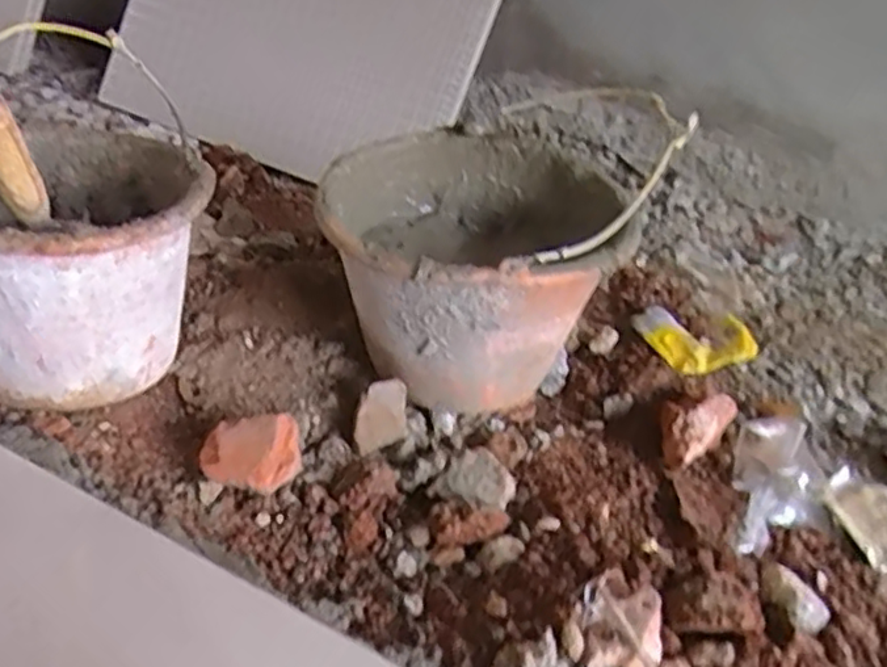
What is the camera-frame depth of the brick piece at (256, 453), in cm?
68.1
